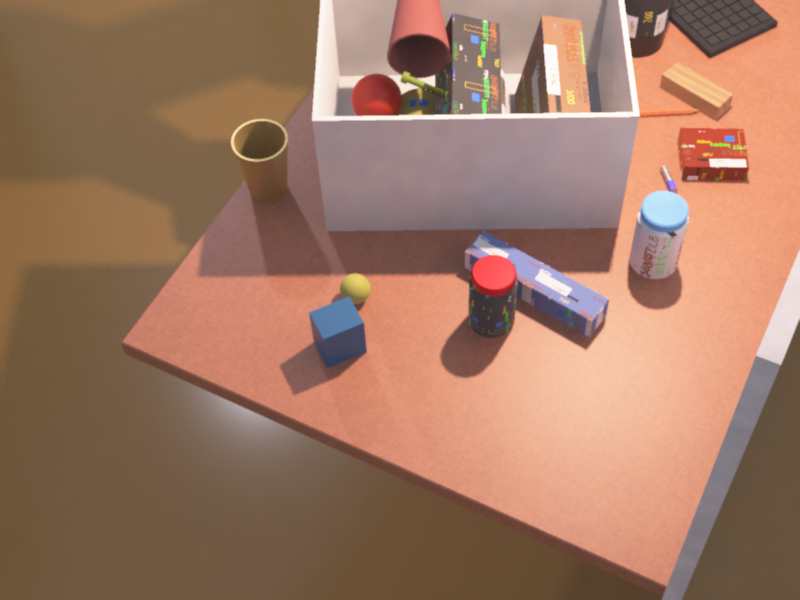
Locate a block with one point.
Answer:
(338,332)

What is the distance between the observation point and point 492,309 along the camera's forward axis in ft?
4.978

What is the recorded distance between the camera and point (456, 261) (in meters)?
1.649

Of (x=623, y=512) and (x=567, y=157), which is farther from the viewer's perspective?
(x=567, y=157)

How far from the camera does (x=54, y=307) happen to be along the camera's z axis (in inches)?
97.17

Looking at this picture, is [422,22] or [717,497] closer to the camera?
[717,497]

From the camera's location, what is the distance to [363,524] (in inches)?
85.67

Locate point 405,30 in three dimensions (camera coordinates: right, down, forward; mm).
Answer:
(7, -353, 1605)

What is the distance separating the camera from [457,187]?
1607mm

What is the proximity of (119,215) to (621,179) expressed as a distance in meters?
1.342

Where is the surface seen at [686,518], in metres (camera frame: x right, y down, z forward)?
(0.334, 0.254, 1.426)

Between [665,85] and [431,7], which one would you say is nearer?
[431,7]

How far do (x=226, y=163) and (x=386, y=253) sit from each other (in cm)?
110.1

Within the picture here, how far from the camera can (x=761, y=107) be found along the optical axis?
5.877 ft

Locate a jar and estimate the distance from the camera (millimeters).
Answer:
(659,234), 1542 millimeters

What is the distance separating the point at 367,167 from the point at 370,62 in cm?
31.1

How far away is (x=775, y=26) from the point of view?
6.170ft

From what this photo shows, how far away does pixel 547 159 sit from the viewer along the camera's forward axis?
1559 mm

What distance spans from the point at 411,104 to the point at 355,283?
29.5 centimetres
